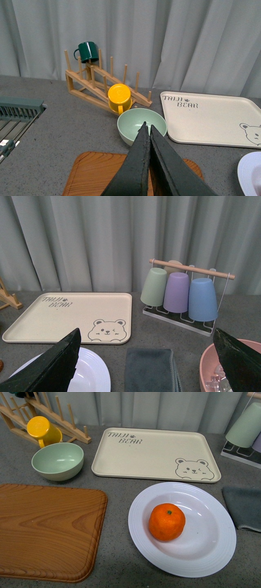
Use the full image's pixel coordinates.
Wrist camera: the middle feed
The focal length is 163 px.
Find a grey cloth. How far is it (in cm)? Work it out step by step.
Position in the image: (148, 369)
Endpoints: (125, 369), (176, 369)
Size in pixels = 176 − 125 = 51 px
True size ≈ 11.8 cm
Distance = focal length × true size ÷ size in pixels = 163 × 11.8 ÷ 51 = 37.7 cm
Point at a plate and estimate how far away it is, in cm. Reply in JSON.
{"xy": [92, 374], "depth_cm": 35.7}
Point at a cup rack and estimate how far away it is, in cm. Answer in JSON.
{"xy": [178, 322], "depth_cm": 51.6}
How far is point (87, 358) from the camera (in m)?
0.38
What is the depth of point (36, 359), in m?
0.07
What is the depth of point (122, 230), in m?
0.58
